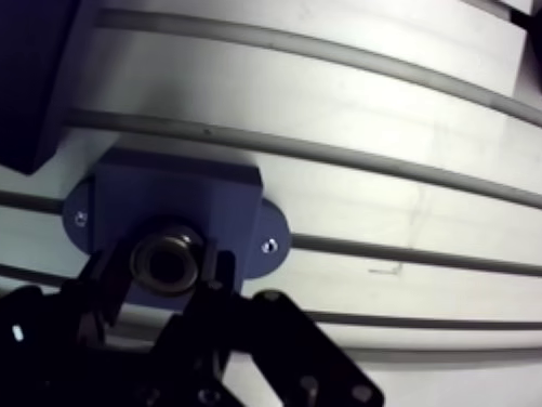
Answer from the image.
Does the spot at pixel (285, 271) or the spot at pixel (141, 132) sit farther from the camera?
The spot at pixel (285, 271)
For this image, determine the depth of the spot at pixel (285, 106). No need to be exact.
19 centimeters
How much distance lies between the spot at pixel (285, 271) and the spot at pixel (141, 132), point to point? No need to be exact.
11 centimeters
I want to know how far the spot at pixel (315, 194) is from the camera. No need to be exact.
21 centimeters
What's the distance from my viewpoint to the spot at pixel (357, 51)? No need to be exact.
19 centimeters
